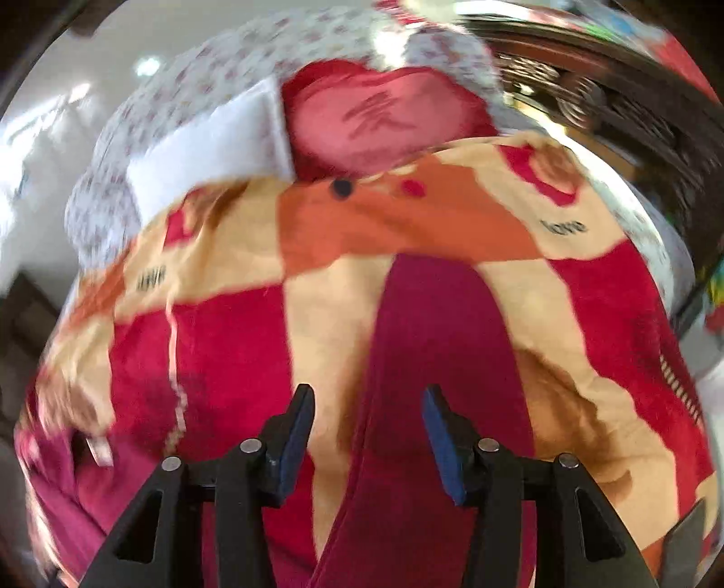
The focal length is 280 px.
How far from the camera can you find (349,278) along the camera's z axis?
24.2cm

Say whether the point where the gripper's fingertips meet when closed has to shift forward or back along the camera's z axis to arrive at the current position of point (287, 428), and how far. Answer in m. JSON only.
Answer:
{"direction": "back", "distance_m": 0.044}

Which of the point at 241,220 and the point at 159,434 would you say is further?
the point at 241,220

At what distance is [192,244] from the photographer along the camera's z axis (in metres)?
0.297

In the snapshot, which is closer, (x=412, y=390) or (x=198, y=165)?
(x=412, y=390)

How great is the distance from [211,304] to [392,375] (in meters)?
0.197

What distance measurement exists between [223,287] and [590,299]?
381mm

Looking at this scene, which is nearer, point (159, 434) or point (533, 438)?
point (533, 438)

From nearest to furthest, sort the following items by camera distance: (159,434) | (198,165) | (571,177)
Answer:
(159,434) → (571,177) → (198,165)

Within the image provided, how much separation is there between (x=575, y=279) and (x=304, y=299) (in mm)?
274

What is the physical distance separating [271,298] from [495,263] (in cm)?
21.6

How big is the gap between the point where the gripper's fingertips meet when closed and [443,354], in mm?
87

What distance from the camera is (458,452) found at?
7.3 centimetres

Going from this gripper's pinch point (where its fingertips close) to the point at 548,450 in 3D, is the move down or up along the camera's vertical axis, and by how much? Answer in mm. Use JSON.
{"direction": "down", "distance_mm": 66}

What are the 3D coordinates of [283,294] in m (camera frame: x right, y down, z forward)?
(-0.070, -0.021, 0.255)

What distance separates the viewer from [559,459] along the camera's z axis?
6.0 cm

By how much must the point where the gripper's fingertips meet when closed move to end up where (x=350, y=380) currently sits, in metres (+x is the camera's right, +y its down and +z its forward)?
(-0.007, 0.008, 0.068)

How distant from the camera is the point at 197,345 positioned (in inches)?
9.45

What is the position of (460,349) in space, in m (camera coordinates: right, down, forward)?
(0.074, 0.024, 0.195)

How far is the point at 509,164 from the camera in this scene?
0.344 meters

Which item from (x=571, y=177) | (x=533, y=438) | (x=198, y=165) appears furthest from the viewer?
(x=198, y=165)

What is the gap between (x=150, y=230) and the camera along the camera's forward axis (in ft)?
1.099

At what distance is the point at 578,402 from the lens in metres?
0.174

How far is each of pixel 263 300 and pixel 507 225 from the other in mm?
272

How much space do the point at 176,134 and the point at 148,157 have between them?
3.72 inches

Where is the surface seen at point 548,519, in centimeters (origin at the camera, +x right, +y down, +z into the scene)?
(5.1, 5.4, 4.7)

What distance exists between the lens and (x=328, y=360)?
208 millimetres
